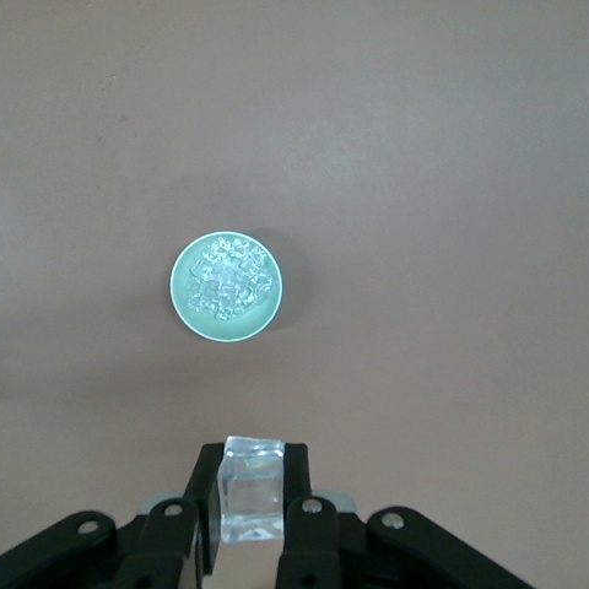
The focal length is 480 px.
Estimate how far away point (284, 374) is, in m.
0.644
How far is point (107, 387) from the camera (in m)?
0.646
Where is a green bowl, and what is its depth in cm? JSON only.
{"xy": [246, 325], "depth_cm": 59.3}
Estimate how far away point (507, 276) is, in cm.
62.3
